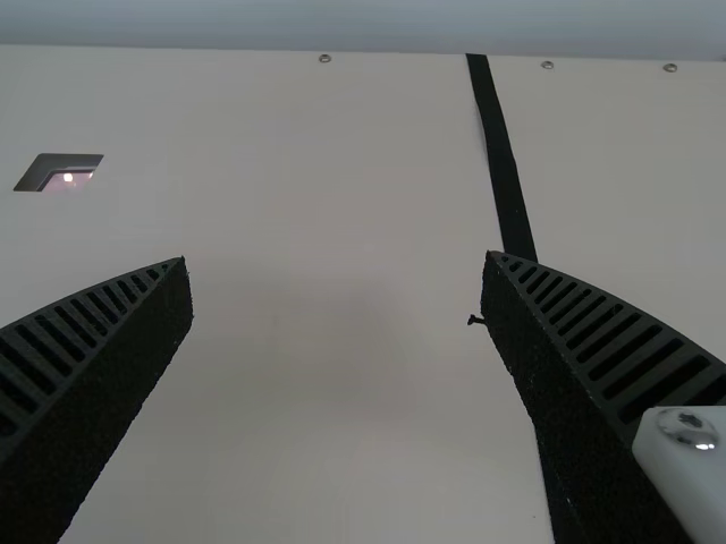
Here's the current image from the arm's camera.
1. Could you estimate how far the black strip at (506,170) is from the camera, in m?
About 0.398 meters from the camera.
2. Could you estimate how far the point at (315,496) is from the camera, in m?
About 0.243 meters from the camera.
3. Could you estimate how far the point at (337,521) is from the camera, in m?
About 0.235 meters from the camera.
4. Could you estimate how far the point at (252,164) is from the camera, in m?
About 0.404 meters from the camera.
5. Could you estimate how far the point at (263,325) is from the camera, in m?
About 0.306 meters from the camera.
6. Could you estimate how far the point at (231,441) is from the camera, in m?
About 0.260 meters from the camera.
